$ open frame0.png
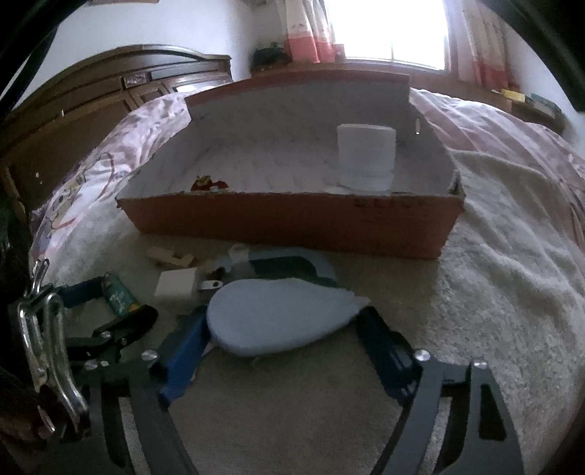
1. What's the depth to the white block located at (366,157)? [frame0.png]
0.13 m
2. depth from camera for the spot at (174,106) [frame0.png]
0.58 m
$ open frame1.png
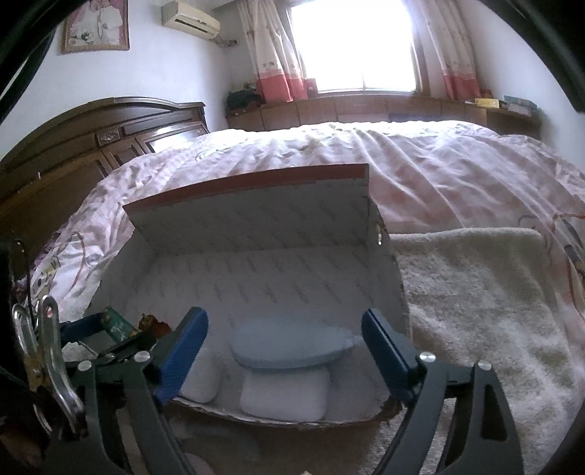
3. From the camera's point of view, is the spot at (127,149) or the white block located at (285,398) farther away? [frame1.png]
the spot at (127,149)
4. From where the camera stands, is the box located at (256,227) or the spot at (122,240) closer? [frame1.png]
the box located at (256,227)
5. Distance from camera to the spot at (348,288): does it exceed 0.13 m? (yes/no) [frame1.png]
yes
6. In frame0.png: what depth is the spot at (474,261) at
0.12 m
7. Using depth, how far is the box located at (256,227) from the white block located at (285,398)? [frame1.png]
0.16 m
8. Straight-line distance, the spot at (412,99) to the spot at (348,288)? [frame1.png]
2.39 m
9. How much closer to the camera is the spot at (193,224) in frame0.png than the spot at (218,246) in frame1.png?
0.09 m
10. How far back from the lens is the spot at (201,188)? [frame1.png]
0.20 m
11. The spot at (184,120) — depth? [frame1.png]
1.44 m
